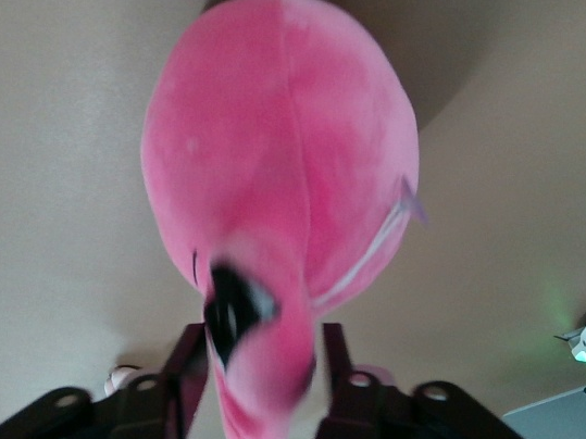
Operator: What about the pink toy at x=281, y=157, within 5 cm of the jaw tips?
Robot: No.
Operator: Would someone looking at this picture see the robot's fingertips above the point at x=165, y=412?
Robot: Yes.
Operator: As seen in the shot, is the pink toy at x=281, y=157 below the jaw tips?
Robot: No.
